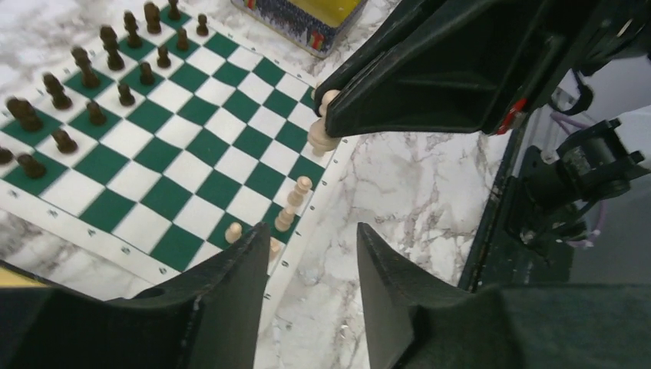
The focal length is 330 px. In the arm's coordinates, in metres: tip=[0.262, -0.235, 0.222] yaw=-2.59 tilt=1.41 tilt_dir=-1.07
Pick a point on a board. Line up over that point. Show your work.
Board: at (190, 164)
Going straight down, the gripper lands at: (258, 312)
Error right in the image ≈ -0.089 m
Error up in the image ≈ 0.146 m
Image right, in the arm's axes = (cos(yaw), sin(yaw)) = (cos(-2.59), sin(-2.59)) = (-0.852, -0.524)
Image up, in the arm's axes = (-sin(yaw), cos(yaw)) = (0.524, -0.852)
Move = error right · image right + error up · image up = -0.089 · (-0.852, -0.524) + 0.146 · (0.524, -0.852) = (0.152, -0.078) m
Goal = tip + move = (0.262, -0.235) + (0.152, -0.078) = (0.414, -0.313) m
Distance to move = √(0.152² + (-0.078)²) = 0.171 m
Lined up before moving (within 0.02 m)? 0.171 ≥ 0.02, so no
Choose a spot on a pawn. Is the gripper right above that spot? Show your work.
Pawn: at (127, 100)
Going straight down, the gripper lands at: (258, 312)
Error right in the image ≈ -0.166 m
Error up in the image ≈ 0.209 m
Image right, in the arm's axes = (cos(yaw), sin(yaw)) = (cos(-2.59), sin(-2.59)) = (-0.852, -0.524)
Image up, in the arm's axes = (-sin(yaw), cos(yaw)) = (0.524, -0.852)
Move = error right · image right + error up · image up = -0.166 · (-0.852, -0.524) + 0.209 · (0.524, -0.852) = (0.251, -0.091) m
Goal = tip + move = (0.262, -0.235) + (0.251, -0.091) = (0.513, -0.326) m
Distance to move = √(0.251² + (-0.091)²) = 0.267 m
Lined up (within 0.02 m)? 0.267 ≥ 0.02, so no
